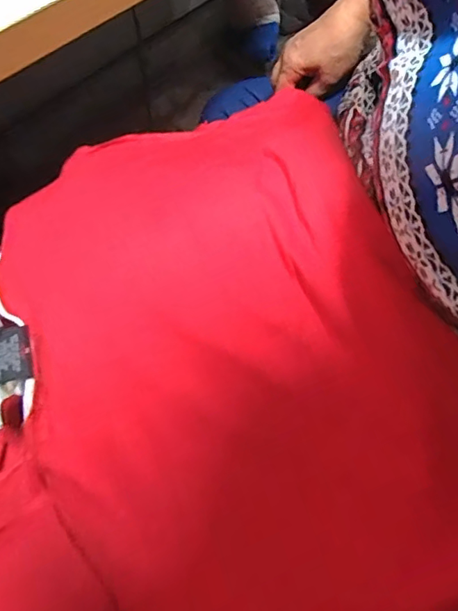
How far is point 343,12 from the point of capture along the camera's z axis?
1.429ft

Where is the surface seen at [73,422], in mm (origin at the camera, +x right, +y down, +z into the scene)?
(-106, 73, 381)

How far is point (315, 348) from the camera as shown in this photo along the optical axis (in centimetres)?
33.9

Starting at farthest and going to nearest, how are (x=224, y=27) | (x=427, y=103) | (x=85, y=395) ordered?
(x=224, y=27), (x=85, y=395), (x=427, y=103)

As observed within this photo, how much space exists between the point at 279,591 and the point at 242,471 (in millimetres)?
62

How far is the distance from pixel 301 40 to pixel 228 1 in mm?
647

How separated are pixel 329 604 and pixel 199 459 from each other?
0.333ft

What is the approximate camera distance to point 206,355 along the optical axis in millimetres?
358

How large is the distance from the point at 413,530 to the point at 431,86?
0.231m

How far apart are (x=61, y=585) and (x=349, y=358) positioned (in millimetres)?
272

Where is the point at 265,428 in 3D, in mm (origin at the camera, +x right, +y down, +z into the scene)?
(23, 70, 346)

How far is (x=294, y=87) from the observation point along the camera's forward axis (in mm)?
491

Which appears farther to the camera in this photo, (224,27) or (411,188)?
(224,27)

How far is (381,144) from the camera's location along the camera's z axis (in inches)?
9.04

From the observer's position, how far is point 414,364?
326 millimetres

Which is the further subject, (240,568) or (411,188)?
(240,568)

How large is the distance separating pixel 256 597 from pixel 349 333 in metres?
0.157

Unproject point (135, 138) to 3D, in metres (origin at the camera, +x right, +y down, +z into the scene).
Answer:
(-0.092, -0.167, 0.485)

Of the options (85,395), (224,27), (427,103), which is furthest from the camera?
(224,27)

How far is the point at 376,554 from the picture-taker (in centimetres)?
31.5

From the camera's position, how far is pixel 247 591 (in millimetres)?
344

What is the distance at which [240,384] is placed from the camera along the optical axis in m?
0.351

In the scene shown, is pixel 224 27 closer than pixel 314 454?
No
